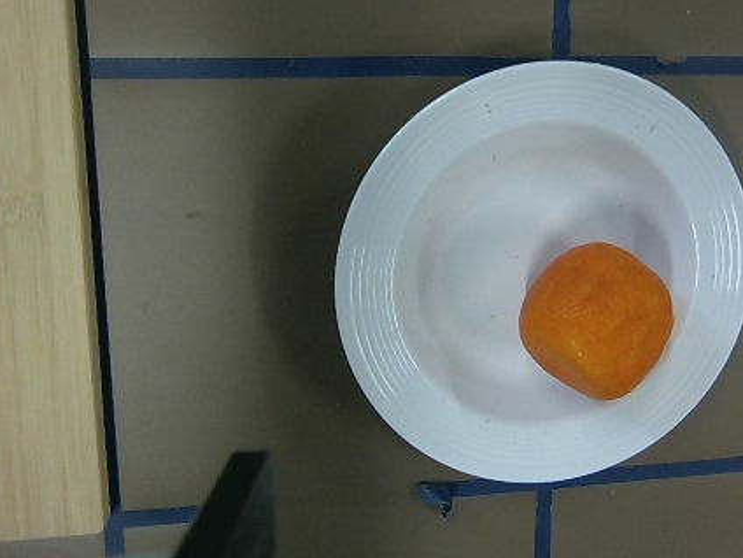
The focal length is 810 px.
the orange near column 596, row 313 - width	7.4 centimeters.
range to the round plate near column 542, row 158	42.8 centimeters.
